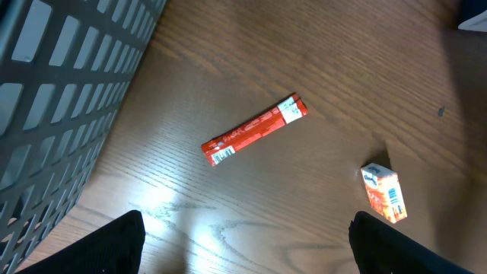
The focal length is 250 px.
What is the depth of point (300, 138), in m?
0.370
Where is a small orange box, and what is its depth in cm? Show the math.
Location: (384, 193)
Edge pixels: (376, 164), (393, 223)
Apparent size = sqrt((393 - 376)^2 + (223 - 164)^2) = 61 px
True size ≈ 8.6 cm
Depth = focal length * true size / apparent size = 250 * 8.6 / 61 = 35.2 cm
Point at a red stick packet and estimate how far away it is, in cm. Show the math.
Location: (290, 109)
Edge pixels: (205, 156), (302, 102)
Apparent size = sqrt((302 - 205)^2 + (156 - 102)^2) = 111 px
True size ≈ 15.7 cm
Depth = focal length * true size / apparent size = 250 * 15.7 / 111 = 35.4 cm
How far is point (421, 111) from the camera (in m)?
0.383
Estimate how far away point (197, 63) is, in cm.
33.5
